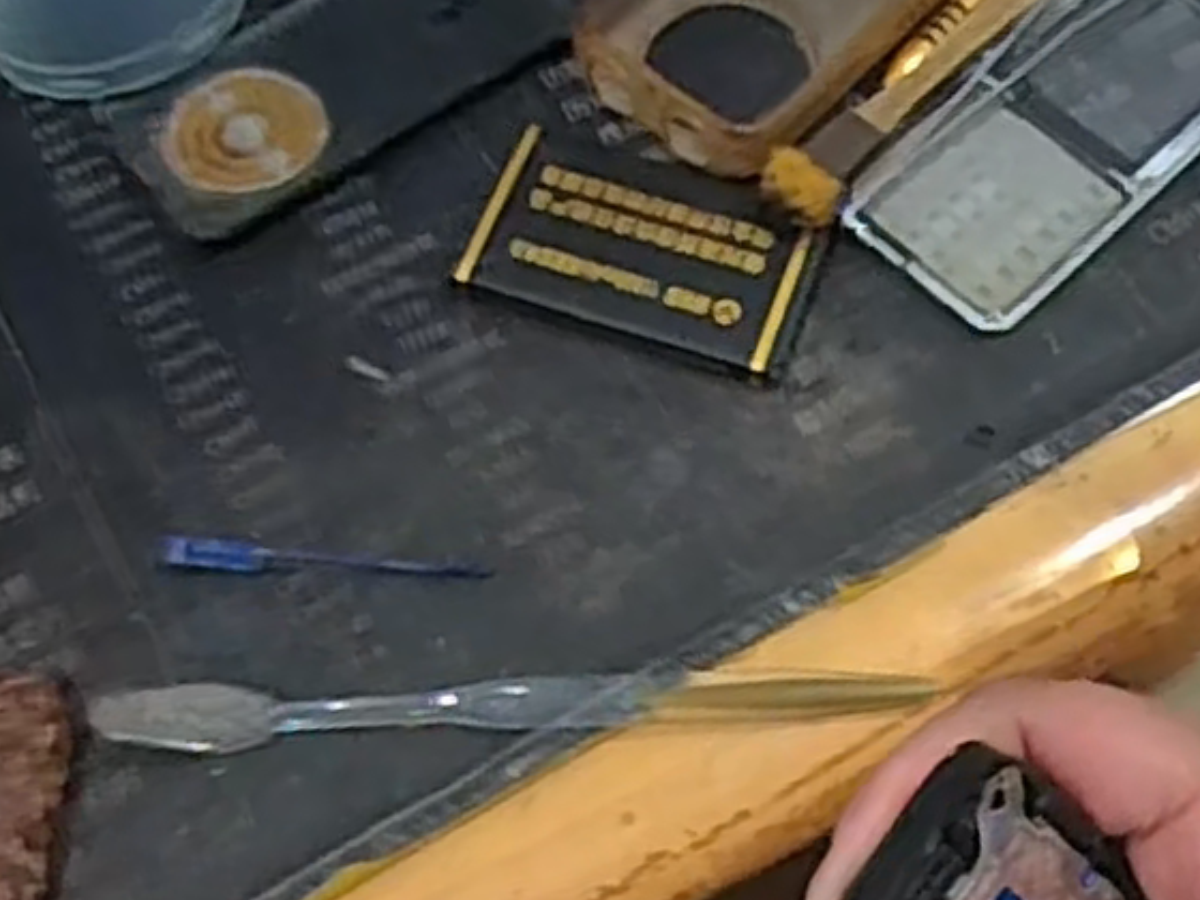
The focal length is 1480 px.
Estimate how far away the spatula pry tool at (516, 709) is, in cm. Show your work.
Opposite edges: (88, 719), (928, 703)
Actual span across the line of sight ≈ 17.1 cm
Span in pixels = √((928 − 88)² + (719 − 703)²) = 840 px
Depth = focal length × actual span ÷ span in pixels = 1480 × 17.1 ÷ 840 = 30.1 cm
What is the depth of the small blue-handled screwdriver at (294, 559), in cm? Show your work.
Opposite edges: (160, 551), (487, 573)
Actual span across the line of sight ≈ 6.9 cm
Span in pixels = √((487 − 160)² + (573 − 551)²) = 328 px
Depth = focal length × actual span ÷ span in pixels = 1480 × 6.9 ÷ 328 = 31.1 cm
